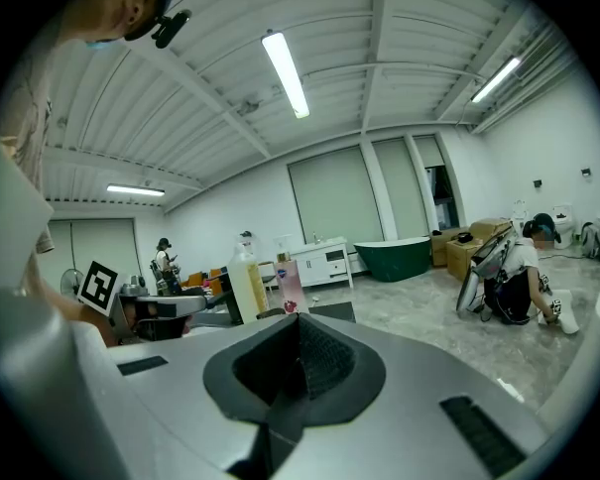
In the actual world, pixel (412,173) is how far from pixel (323,154)?

1.86 m

Which lies at the greater depth: pixel (193,327) or pixel (323,154)?

Pixel (323,154)

Tell me how far into the scene pixel (385,265) sits, measured from the camera.

2.07 m

